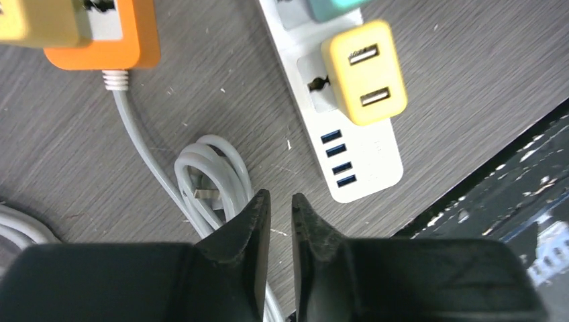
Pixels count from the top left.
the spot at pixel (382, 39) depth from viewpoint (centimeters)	11.4
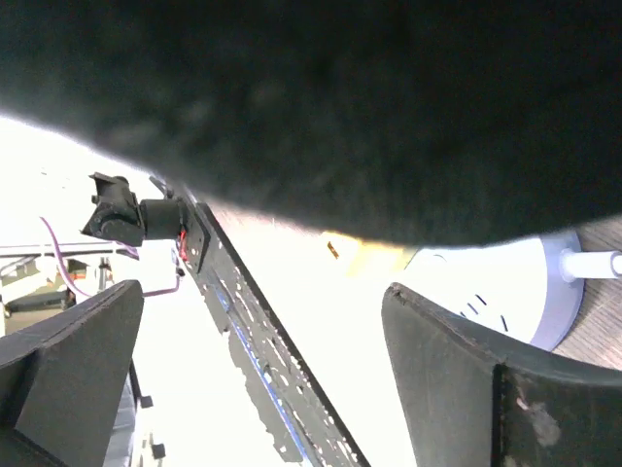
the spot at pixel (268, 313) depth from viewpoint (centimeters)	43.2
